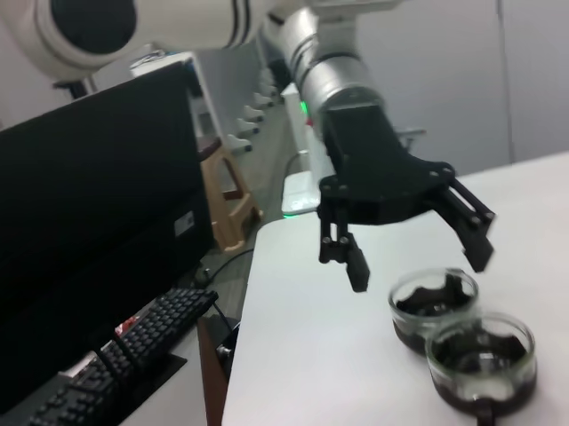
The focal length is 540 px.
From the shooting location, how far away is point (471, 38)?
717mm

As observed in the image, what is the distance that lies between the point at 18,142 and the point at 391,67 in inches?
19.56

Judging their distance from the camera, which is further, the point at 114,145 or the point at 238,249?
the point at 238,249

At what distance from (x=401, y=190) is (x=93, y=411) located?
2.205ft

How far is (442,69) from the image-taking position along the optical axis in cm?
73.8

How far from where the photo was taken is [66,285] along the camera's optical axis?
0.77 metres

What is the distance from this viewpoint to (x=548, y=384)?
0.39 meters

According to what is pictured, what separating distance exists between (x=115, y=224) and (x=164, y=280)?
0.513 ft

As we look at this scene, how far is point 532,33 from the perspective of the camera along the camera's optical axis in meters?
0.71

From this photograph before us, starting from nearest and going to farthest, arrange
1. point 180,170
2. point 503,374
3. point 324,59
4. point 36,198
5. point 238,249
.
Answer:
point 503,374 < point 324,59 < point 36,198 < point 180,170 < point 238,249

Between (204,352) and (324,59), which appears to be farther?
(204,352)

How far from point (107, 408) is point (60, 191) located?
1.117 ft

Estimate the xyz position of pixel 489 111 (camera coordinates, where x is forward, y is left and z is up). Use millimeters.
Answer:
(757, -279, 146)

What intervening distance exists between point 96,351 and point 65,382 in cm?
11.7

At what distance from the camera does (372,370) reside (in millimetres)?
463

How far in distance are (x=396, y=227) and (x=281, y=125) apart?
12.636 ft

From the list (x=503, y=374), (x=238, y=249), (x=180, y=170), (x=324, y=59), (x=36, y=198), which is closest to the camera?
(x=503, y=374)

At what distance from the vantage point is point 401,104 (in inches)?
30.16

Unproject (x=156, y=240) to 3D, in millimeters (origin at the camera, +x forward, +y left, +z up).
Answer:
(905, 224, -40)

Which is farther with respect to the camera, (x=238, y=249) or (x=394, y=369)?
(x=238, y=249)

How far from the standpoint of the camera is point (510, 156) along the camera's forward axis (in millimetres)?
782

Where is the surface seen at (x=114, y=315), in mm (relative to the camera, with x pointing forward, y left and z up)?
(858, 277, -158)

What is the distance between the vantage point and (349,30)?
0.42 m
